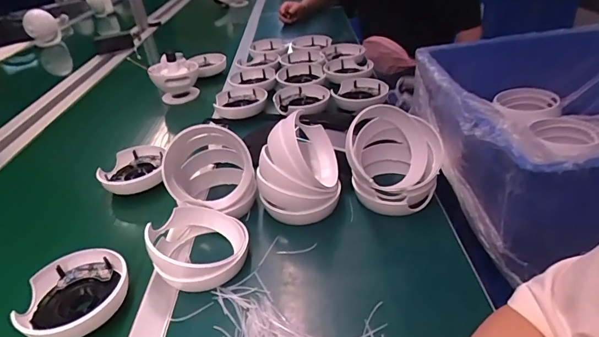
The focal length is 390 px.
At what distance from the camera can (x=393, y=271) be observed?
46.4 cm

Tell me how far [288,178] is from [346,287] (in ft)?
0.497

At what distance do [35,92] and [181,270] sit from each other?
1.610 m

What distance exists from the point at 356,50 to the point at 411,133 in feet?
1.865

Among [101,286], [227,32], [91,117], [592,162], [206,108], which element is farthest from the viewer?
[227,32]

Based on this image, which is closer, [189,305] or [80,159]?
[189,305]

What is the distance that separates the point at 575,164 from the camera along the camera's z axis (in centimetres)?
42.0

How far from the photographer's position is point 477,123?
0.521m

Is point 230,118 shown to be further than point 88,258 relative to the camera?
Yes

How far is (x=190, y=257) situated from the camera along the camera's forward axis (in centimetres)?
51.5

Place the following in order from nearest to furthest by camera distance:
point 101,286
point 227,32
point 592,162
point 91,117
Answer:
point 592,162, point 101,286, point 91,117, point 227,32

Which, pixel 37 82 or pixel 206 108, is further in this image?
pixel 37 82

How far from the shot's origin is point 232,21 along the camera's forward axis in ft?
6.883

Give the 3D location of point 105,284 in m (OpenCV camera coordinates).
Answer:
(-0.233, 0.140, 0.471)

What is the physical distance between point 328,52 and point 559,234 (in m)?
0.849

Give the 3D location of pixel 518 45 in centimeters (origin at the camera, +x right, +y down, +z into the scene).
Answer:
(45.3, -25.3, 81.2)

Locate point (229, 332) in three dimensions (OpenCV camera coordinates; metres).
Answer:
(-0.074, 0.173, 0.415)

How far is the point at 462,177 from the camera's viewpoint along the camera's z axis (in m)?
0.587

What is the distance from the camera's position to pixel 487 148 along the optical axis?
48.9 centimetres

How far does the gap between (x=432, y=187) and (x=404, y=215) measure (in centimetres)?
5.4

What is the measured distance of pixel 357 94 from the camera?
868 millimetres

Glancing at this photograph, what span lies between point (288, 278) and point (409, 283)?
0.141 meters

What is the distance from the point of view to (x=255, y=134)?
79.5 centimetres
